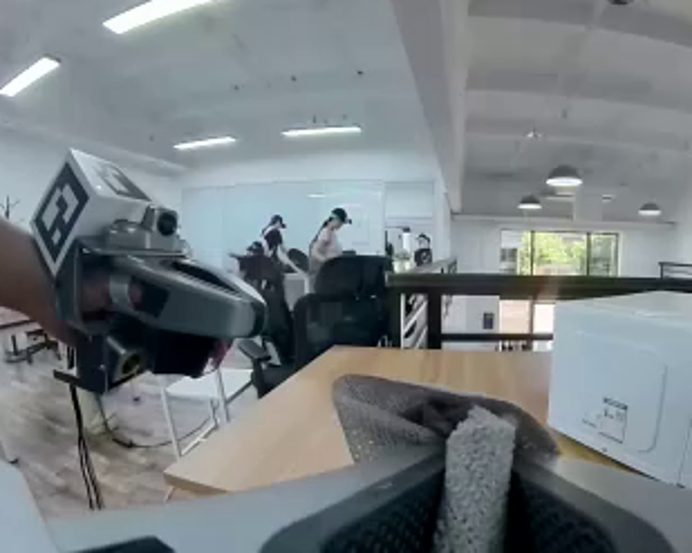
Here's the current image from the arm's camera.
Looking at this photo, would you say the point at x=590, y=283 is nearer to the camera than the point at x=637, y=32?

yes

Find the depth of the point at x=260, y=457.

0.57m

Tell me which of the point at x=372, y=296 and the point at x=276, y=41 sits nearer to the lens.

the point at x=372, y=296

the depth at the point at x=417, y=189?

5.84m

